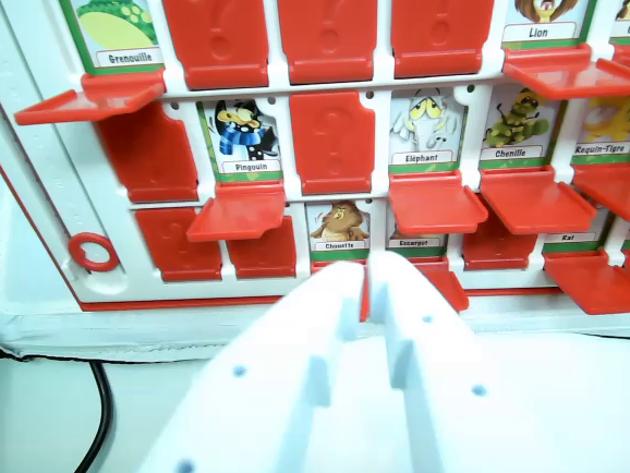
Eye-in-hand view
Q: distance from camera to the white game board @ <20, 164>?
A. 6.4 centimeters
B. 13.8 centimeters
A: B
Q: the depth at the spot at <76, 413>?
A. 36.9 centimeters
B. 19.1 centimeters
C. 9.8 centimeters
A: B
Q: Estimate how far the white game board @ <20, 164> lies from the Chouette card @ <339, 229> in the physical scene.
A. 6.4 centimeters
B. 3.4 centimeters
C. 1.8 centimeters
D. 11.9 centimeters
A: D
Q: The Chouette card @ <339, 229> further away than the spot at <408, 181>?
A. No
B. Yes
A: B
